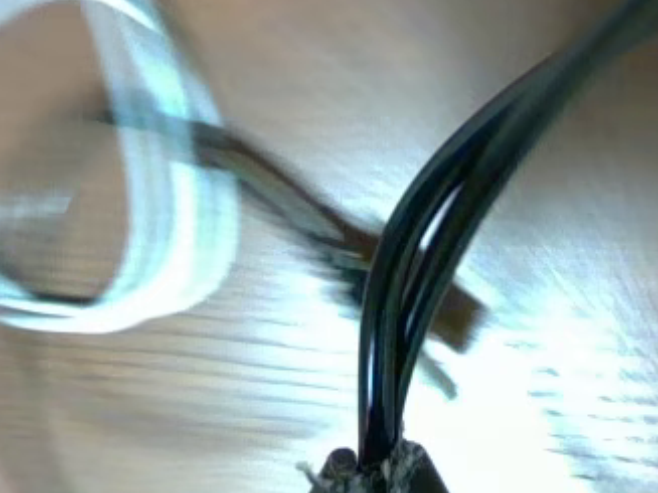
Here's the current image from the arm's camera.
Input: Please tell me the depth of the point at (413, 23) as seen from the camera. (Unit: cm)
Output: 12
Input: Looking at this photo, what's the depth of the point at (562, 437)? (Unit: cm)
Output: 14
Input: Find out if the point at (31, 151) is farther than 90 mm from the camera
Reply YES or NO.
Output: YES
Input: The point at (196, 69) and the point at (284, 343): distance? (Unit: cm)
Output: 6
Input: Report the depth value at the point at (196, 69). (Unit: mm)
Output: 139
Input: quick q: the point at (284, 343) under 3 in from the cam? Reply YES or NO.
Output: NO
